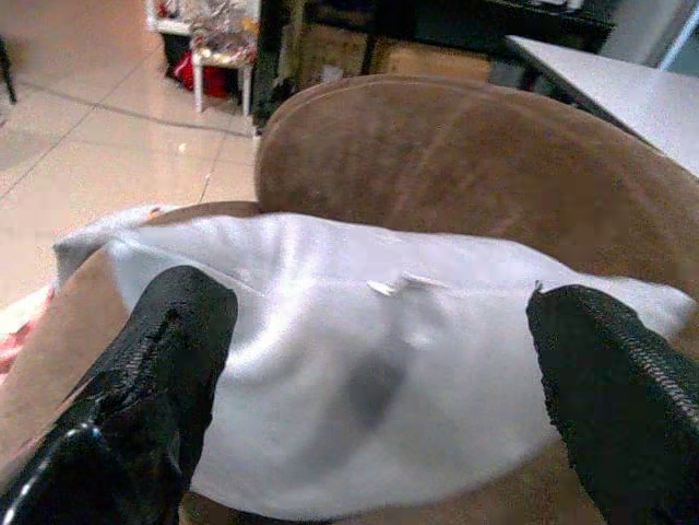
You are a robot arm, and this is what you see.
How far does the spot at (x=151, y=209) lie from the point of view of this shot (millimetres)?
Approximately 881 mm.
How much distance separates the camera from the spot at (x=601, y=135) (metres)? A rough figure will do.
Approximately 0.53 m.
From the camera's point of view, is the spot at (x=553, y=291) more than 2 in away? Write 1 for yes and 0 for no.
1
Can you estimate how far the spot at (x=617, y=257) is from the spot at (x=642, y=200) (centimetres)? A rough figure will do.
Approximately 8 cm.
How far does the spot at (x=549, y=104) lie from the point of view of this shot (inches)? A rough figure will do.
Approximately 24 in.
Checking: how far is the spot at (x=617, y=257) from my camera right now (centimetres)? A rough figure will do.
Approximately 41 cm.
